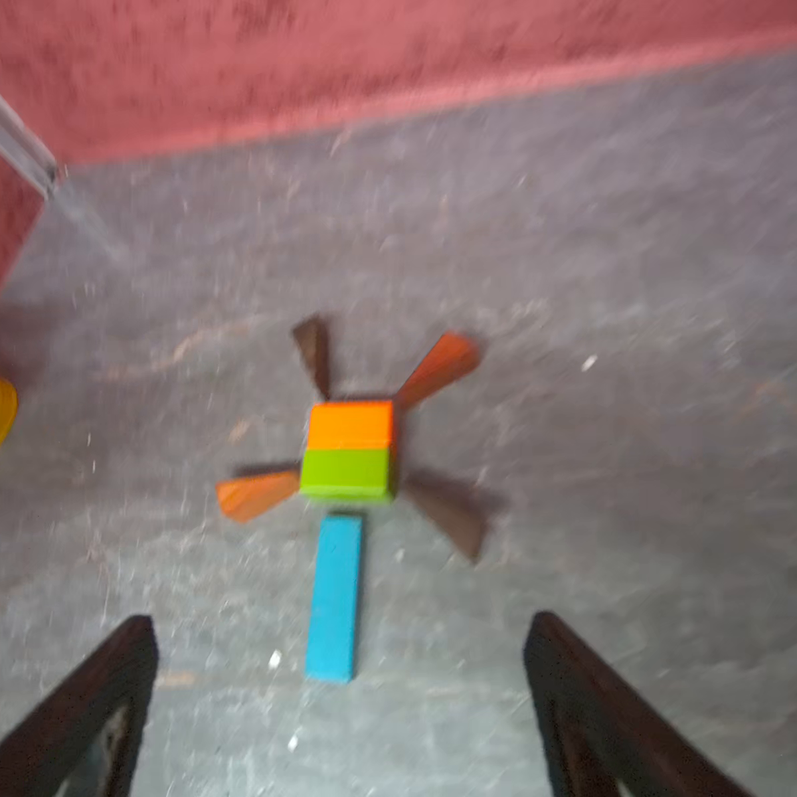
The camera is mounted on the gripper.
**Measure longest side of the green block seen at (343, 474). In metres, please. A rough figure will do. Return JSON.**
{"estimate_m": 0.06}

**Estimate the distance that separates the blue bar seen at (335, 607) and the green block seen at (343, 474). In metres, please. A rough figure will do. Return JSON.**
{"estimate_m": 0.08}

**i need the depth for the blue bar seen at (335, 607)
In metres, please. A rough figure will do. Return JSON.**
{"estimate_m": 0.28}

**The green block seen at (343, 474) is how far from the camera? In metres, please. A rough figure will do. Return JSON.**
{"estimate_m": 0.30}

